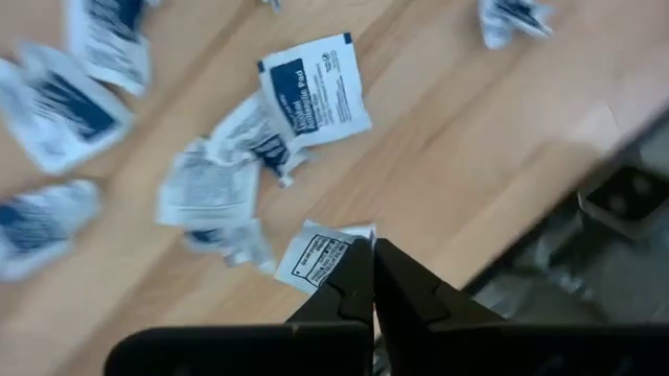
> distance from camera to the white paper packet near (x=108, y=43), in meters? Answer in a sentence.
The camera is separated from the white paper packet near (x=108, y=43) by 0.134 meters.
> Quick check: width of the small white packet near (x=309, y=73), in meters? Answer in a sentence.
Width-wise, the small white packet near (x=309, y=73) comes in at 0.047 meters.
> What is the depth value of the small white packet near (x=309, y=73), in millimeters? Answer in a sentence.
Measured from the camera, the small white packet near (x=309, y=73) is 158 millimeters away.
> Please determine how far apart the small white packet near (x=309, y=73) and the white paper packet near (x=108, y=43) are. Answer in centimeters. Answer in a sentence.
The distance from the small white packet near (x=309, y=73) to the white paper packet near (x=108, y=43) is 8.3 centimeters.
